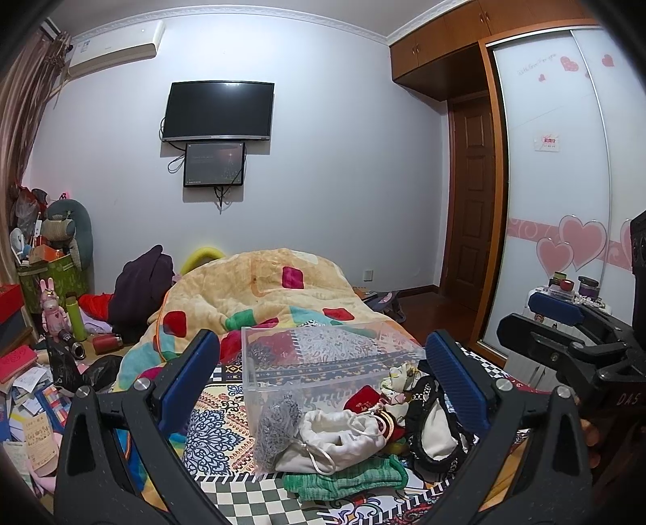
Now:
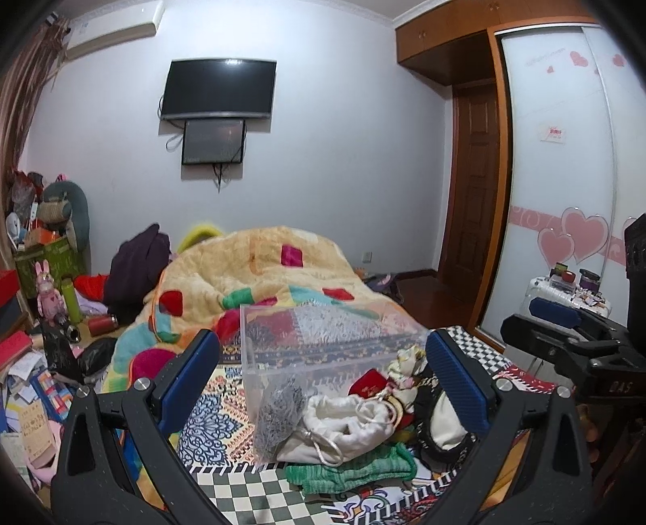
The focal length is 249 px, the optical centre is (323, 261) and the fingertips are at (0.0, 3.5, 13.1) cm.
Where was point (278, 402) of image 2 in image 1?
[275, 416]
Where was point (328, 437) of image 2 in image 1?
[322, 448]
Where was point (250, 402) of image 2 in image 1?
[251, 417]
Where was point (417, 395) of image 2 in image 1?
[408, 410]
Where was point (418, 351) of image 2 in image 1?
[410, 368]
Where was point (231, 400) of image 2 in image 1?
[233, 416]
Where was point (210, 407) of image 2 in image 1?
[214, 422]
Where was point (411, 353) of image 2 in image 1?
[402, 370]
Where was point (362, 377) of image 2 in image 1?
[356, 394]
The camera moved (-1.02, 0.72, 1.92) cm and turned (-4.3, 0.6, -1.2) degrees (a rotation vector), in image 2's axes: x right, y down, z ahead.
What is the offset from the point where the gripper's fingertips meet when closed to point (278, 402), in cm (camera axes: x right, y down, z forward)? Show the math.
Match in image 1: (275, 416)
Lens distortion: too large to triangulate
Depth by eye ≈ 18.0 cm
Right of the camera ≈ -3.8 cm
Down from the camera ≈ 11.8 cm
Offset = (right, down, depth) - fingertips = (-3.8, 11.8, 18.0) - (0.0, 3.5, 13.1) = (-3.8, 8.3, 4.9) cm
Would closing now pinch that exact spot? no
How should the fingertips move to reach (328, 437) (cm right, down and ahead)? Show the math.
Match in image 1: (322, 448)
Lens distortion: too large to triangulate
Depth by eye ≈ 15.9 cm
Right of the camera ≈ 0.4 cm
Down from the camera ≈ 13.9 cm
Offset = (right, down, depth) - fingertips = (0.4, 13.9, 15.9) - (0.0, 3.5, 13.1) = (0.4, 10.4, 2.8) cm
Would closing now pinch that exact spot? no
